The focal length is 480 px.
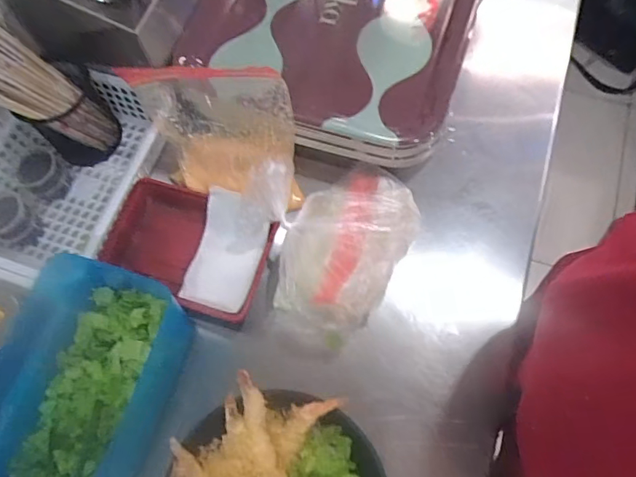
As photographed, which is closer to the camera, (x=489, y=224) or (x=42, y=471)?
(x=42, y=471)

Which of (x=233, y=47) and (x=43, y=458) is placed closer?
(x=43, y=458)

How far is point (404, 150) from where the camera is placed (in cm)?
50.2

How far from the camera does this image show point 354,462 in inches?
16.23

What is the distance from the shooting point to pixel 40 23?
51.2 centimetres

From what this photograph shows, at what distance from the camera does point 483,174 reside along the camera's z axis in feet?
1.842

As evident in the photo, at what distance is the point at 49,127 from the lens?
524 millimetres

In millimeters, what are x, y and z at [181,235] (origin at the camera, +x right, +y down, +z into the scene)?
(-156, -3, 553)

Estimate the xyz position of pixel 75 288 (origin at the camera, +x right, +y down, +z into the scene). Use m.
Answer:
(-0.239, 0.049, 0.475)

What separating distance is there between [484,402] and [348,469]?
0.515 feet

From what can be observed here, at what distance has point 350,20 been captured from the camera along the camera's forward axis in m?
0.577

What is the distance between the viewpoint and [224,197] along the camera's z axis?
504 millimetres

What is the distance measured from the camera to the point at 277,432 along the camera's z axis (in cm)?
41.7

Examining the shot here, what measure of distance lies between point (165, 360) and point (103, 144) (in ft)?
0.906

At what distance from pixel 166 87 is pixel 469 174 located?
0.349m

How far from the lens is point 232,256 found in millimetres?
516

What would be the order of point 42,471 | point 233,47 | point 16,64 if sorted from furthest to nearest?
point 233,47 > point 16,64 > point 42,471

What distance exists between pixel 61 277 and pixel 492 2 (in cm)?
77.9

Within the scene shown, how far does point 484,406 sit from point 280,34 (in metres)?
0.469

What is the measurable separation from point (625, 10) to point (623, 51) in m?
0.116

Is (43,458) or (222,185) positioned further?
(222,185)

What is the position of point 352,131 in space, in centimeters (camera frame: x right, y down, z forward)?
(3.6, -11.2, 50.7)

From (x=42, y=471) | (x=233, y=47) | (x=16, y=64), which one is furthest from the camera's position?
(x=233, y=47)
